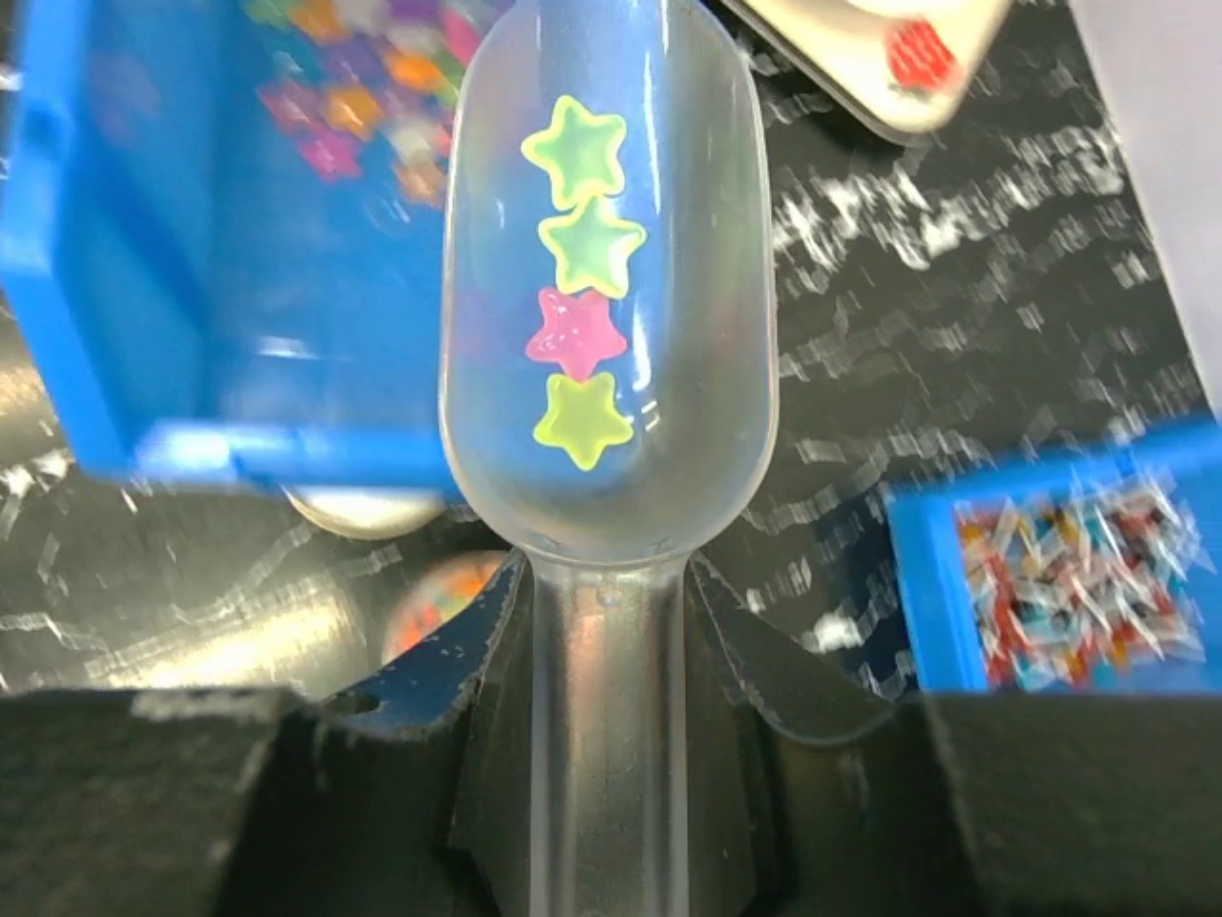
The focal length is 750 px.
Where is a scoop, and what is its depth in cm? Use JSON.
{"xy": [608, 325], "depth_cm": 12.7}
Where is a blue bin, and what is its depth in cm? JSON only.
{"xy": [226, 310], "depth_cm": 26.4}
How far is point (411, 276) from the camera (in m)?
0.285
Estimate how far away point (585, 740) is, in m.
0.124
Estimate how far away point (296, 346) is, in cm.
27.1
